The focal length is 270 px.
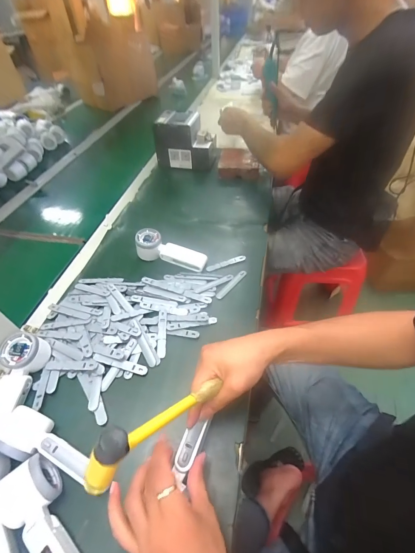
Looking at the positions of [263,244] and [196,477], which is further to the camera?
[263,244]

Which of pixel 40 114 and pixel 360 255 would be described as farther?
pixel 40 114

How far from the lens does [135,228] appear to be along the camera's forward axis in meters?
0.730

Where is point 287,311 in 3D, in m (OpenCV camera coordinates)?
(0.342, 0.151, 1.179)

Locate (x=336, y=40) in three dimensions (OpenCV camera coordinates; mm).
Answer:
(525, -959, 1113)

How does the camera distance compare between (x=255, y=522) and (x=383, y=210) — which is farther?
(x=383, y=210)

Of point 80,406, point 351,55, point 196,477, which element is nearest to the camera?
point 196,477

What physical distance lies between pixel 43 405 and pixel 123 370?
0.412 feet

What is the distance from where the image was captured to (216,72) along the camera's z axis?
1.825m

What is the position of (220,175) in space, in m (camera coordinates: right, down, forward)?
(0.041, -0.330, 0.898)

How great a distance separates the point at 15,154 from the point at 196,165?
620mm

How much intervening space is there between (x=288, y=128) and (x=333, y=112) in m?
0.718

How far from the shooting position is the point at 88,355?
462 mm

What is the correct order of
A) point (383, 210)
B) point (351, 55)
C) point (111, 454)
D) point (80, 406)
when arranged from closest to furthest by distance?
1. point (111, 454)
2. point (80, 406)
3. point (351, 55)
4. point (383, 210)

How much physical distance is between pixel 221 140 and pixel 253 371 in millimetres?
1065

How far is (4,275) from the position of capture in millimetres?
813

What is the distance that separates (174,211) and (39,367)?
513 millimetres

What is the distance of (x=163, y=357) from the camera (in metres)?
0.477

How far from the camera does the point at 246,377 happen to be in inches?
13.76

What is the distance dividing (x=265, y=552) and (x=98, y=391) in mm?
405

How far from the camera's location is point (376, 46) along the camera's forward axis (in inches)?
23.27

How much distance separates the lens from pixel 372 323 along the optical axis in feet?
1.278

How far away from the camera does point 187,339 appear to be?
0.496 meters
